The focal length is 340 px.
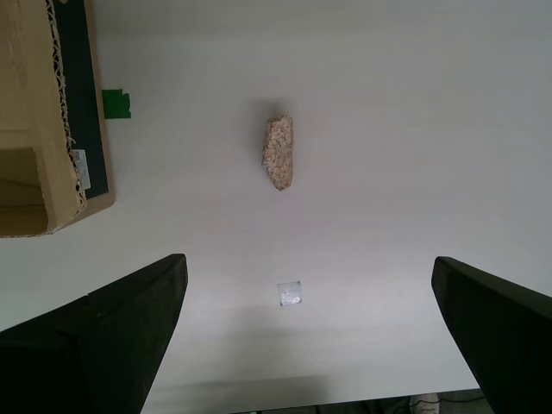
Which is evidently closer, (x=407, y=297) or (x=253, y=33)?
(x=253, y=33)

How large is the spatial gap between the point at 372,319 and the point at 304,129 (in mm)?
219

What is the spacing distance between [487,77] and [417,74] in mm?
76

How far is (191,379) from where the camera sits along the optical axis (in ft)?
1.161

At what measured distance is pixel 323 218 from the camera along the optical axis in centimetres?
34.2

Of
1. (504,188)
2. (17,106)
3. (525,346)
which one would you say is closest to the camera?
(525,346)

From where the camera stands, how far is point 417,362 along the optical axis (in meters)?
0.382

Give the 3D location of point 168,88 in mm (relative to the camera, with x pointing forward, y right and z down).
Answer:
(306, -106, -111)

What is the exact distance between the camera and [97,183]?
28.2cm

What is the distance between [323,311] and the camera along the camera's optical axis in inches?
14.16

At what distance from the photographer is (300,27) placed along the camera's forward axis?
12.18 inches

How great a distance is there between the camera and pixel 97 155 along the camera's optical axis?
28.5 cm

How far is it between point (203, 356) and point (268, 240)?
145mm

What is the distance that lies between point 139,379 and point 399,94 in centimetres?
33.1

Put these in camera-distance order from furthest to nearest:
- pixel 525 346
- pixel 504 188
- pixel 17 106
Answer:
pixel 504 188 > pixel 17 106 > pixel 525 346

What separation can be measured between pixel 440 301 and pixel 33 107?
20.5 centimetres

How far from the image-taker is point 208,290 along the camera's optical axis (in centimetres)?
34.1

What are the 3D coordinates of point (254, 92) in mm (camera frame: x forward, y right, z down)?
(315, -27, -110)

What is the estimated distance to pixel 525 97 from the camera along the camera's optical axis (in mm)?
343

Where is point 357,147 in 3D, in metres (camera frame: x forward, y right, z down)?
(0.334, 0.074, -0.062)

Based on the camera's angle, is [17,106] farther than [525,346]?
Yes

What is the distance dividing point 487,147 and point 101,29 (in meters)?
0.393

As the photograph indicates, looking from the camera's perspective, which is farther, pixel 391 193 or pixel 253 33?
pixel 391 193
